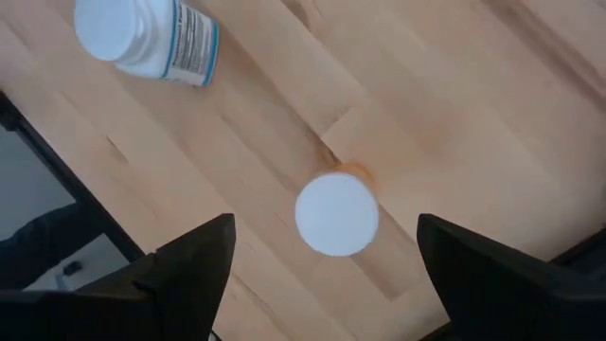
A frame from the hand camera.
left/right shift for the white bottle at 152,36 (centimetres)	left by 9.1
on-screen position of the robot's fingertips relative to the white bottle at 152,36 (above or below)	below
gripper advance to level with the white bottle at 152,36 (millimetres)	85
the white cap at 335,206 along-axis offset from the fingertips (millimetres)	49
